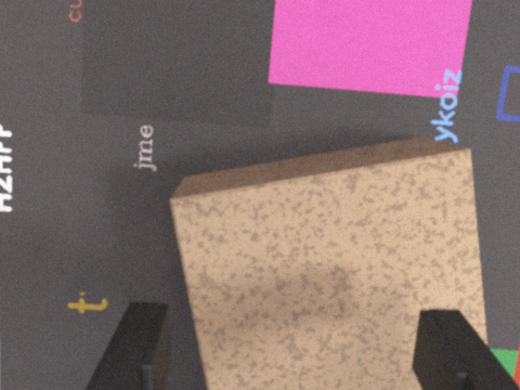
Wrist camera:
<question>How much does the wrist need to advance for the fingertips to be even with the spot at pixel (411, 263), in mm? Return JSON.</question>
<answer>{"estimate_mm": 24}</answer>
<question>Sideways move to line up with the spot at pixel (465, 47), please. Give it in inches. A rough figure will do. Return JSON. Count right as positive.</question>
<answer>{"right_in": 2}</answer>
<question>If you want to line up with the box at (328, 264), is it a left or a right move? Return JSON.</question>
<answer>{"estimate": "right"}</answer>
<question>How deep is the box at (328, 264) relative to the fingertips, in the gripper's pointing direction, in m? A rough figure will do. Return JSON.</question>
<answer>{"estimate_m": 0.02}</answer>
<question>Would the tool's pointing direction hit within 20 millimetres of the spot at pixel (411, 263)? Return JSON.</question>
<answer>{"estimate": false}</answer>
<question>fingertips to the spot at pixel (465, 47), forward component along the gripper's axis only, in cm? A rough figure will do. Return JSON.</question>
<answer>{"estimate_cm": 7}</answer>
